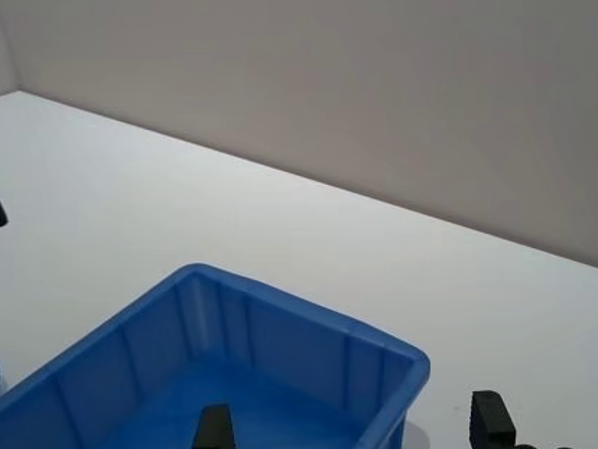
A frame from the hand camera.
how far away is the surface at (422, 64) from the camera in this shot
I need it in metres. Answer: About 0.520 m.
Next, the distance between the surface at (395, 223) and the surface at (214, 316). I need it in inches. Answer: It comes to 9.5 in.
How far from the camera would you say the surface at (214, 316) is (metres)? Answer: Somewhere near 0.389 m.
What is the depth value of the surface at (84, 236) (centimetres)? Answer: That's 55.4 cm.
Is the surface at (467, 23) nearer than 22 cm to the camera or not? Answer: no
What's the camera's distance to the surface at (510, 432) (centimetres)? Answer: Roughly 14.9 cm.
